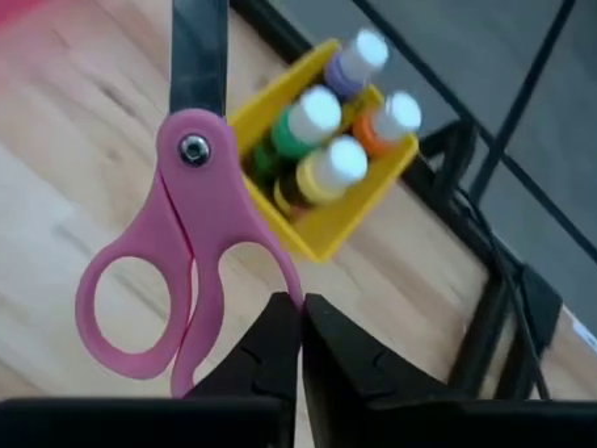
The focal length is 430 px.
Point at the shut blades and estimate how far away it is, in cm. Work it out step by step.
Pixel: (200, 53)
Opposite edges: (170, 56), (227, 57)
Apparent span = sqrt((227 - 170)^2 + (57 - 56)^2) = 57 px
Physical span ≈ 1.2 cm
Distance = focal length * physical span / apparent span = 430 * 1.2 / 57 = 9.1 cm
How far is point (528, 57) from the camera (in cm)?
219.8
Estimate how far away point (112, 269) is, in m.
0.285
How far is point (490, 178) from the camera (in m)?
1.832
